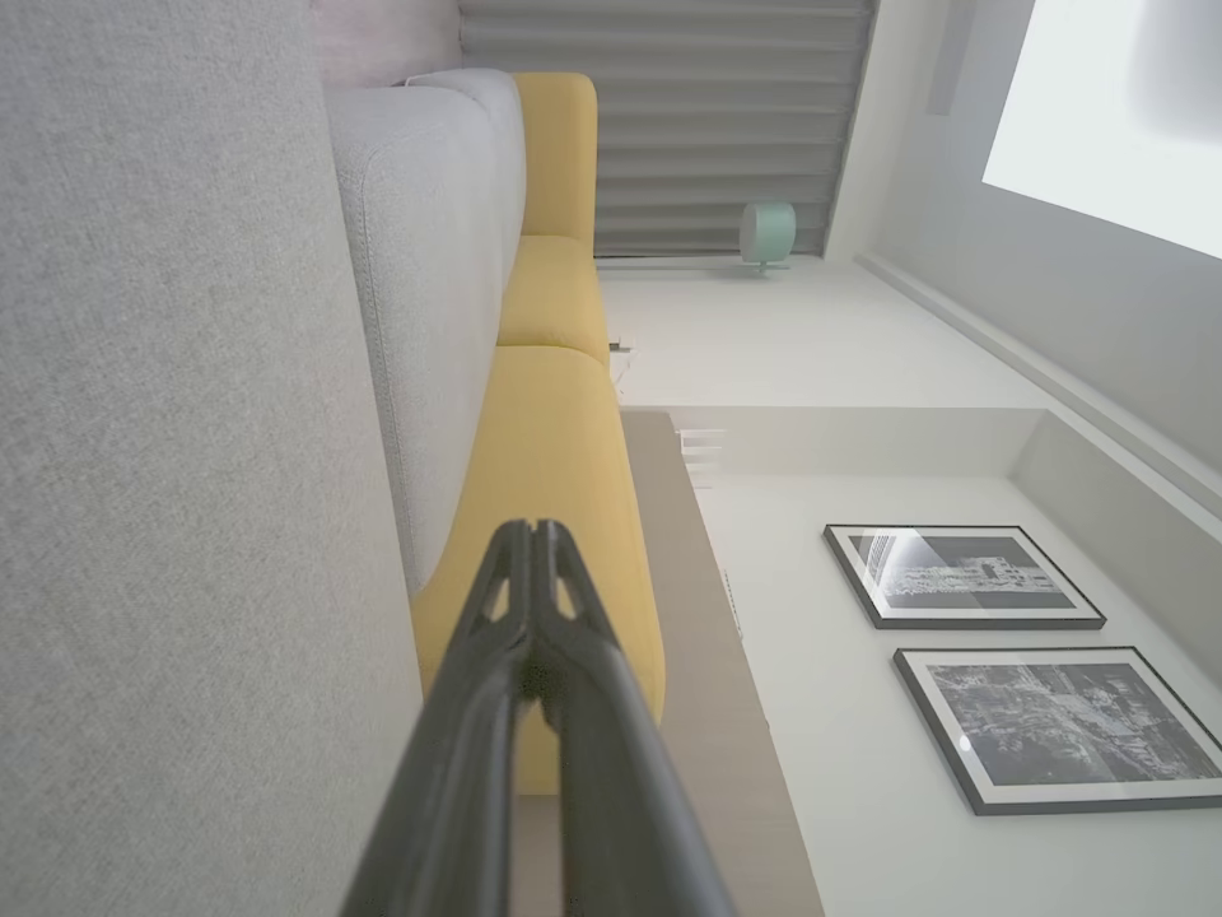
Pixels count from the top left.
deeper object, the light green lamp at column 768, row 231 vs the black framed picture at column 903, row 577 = The light green lamp.
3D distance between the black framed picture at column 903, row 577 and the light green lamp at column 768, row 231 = 201.2 cm.
